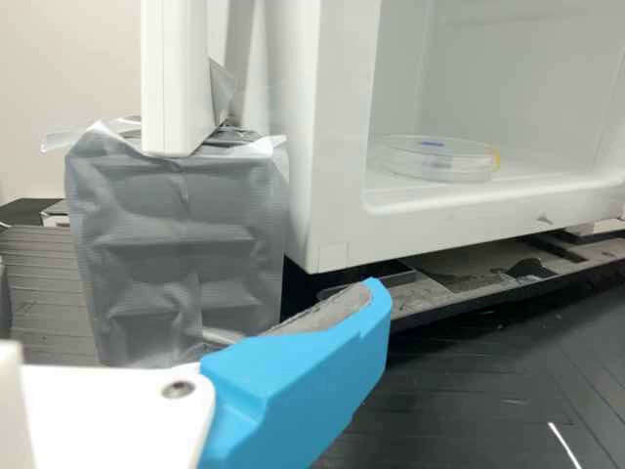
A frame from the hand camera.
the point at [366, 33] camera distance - 18cm
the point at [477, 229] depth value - 26cm
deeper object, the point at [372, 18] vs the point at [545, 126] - the point at [545, 126]
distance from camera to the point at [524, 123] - 38cm
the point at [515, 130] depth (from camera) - 38cm
